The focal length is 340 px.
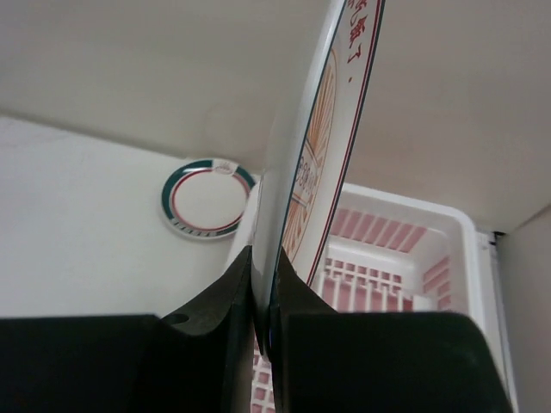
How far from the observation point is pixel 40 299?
0.509m

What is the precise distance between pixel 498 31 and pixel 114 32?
51.1cm

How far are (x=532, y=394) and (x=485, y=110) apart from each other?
431 mm

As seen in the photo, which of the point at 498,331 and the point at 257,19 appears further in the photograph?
the point at 498,331

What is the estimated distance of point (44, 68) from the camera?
588 millimetres

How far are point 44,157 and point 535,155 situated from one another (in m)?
0.856

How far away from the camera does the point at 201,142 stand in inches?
25.68

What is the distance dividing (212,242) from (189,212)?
0.238 feet

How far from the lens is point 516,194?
0.575m

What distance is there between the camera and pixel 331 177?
0.198 metres

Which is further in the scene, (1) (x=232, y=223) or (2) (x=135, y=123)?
(2) (x=135, y=123)

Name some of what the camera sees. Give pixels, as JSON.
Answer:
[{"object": "held plate", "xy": [314, 146]}]

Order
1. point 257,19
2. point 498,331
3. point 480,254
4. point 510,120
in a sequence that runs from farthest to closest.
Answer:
point 480,254 > point 498,331 > point 510,120 > point 257,19

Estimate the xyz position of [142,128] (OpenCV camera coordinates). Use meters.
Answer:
(-0.262, -0.156, 0.658)

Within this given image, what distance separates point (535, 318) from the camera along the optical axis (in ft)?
1.792

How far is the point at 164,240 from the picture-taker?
0.581 metres

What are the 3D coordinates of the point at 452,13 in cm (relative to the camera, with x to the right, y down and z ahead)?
(19.7, -22.0, 37.8)

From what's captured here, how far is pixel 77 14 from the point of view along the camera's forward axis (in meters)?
0.487
